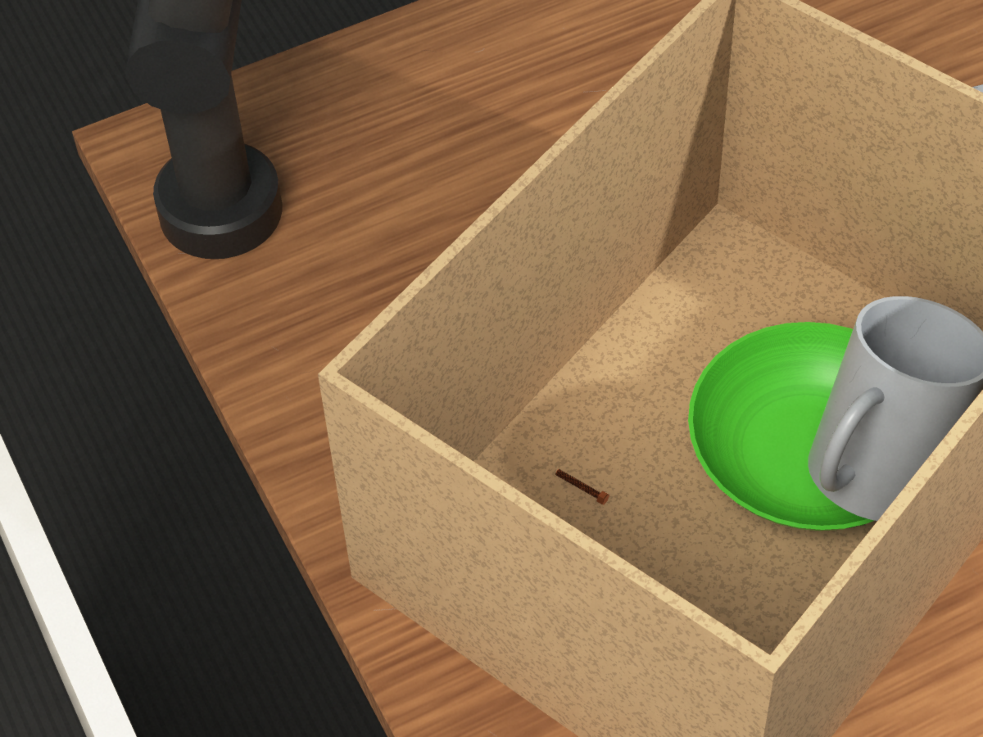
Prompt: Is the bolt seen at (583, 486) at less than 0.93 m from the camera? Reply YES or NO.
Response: NO

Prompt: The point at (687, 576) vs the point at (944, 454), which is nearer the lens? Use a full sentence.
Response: Between the point at (687, 576) and the point at (944, 454), the one that comes first in depth is the point at (944, 454).

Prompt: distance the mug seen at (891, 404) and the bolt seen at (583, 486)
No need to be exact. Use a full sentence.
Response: The mug seen at (891, 404) and the bolt seen at (583, 486) sit about 0.2 m from each other.

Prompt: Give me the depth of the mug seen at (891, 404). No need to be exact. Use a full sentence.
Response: The mug seen at (891, 404) appears at a camera distance of 1.2 m.

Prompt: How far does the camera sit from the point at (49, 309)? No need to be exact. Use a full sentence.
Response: In this image, the depth of the point at (49, 309) is roughly 2.4 m.

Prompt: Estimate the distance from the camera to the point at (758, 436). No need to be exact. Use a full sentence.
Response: The distance from the camera to the point at (758, 436) is 1.4 m.

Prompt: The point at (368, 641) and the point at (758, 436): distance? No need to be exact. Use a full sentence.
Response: The point at (758, 436) lies at a distance from the point at (368, 641) of about 0.3 m.

